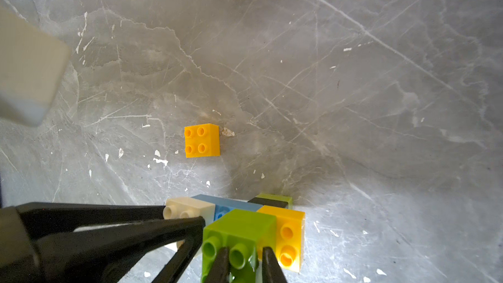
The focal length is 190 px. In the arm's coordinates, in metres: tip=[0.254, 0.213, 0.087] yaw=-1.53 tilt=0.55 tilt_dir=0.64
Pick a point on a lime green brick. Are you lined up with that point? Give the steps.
Lime green brick: at (285, 199)
Spot straight below the gripper: (245, 256)
Offset right in the picture: about 0.010 m
Offset up in the picture: about 0.010 m
Picture right, in the arm's axes = (cos(yaw), sin(yaw)) = (cos(-1.53), sin(-1.53)) = (0.041, -0.999)
Picture up, in the arm's axes = (-sin(yaw), cos(yaw)) = (0.999, 0.041)
Move = offset right * picture right + offset up * picture up = 0.010 * (0.041, -0.999) + 0.010 * (0.999, 0.041) = (0.010, -0.010) m
Target = tip + move = (0.254, 0.213) + (0.010, -0.010) = (0.264, 0.203) m
Length of the move = sqrt(0.010^2 + (-0.010)^2) = 0.014 m
Lined up (within 0.02 m)? 0.014 < 0.02, so yes
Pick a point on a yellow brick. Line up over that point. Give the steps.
Yellow brick: at (202, 141)
Spot straight below the gripper: (245, 256)
Offset right in the picture: about -0.068 m
Offset up in the picture: about 0.057 m
Picture right, in the arm's axes = (cos(yaw), sin(yaw)) = (cos(-1.53), sin(-1.53)) = (0.041, -0.999)
Picture up, in the arm's axes = (-sin(yaw), cos(yaw)) = (0.999, 0.041)
Move = offset right * picture right + offset up * picture up = -0.068 * (0.041, -0.999) + 0.057 * (0.999, 0.041) = (0.054, 0.070) m
Target = tip + move = (0.254, 0.213) + (0.054, 0.070) = (0.308, 0.283) m
Length of the move = sqrt(0.054^2 + 0.070^2) = 0.088 m
Lined up before the move (within 0.02 m)? 0.088 >= 0.02, so no
